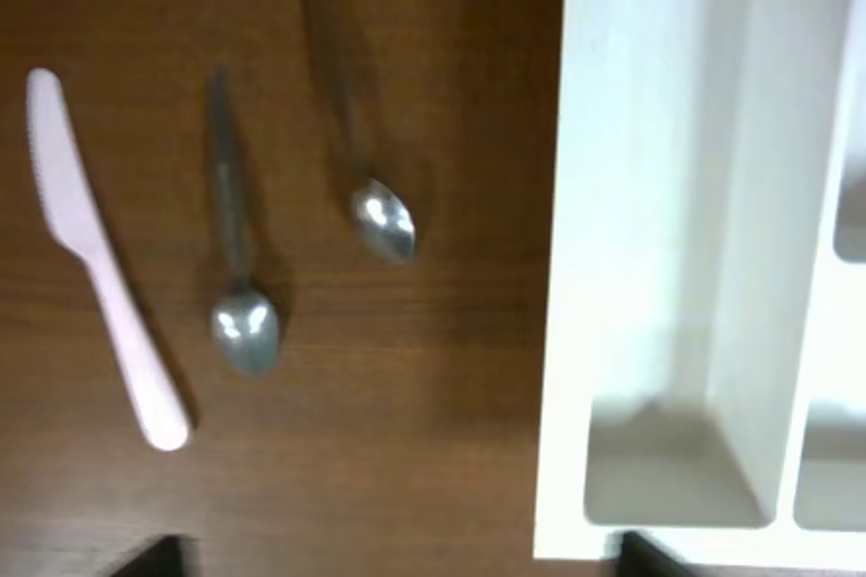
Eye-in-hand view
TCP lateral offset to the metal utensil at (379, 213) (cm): 1.2 to the left
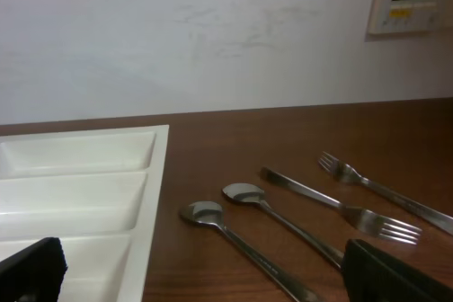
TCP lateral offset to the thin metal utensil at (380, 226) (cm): 19.6 to the right
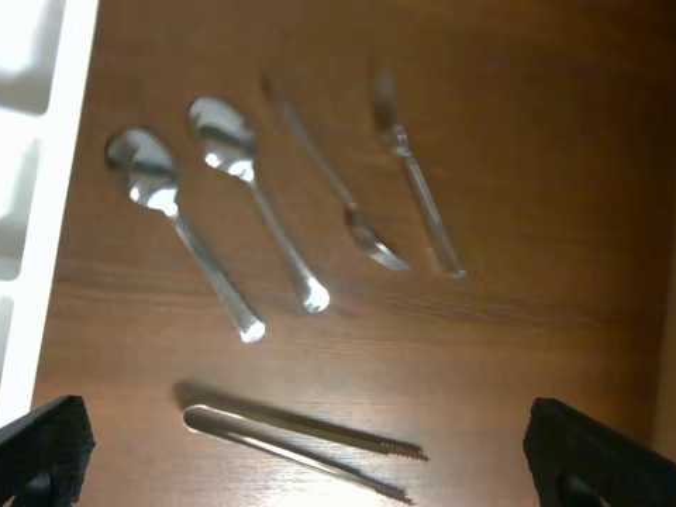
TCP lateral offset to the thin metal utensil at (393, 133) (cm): 7.8 to the right
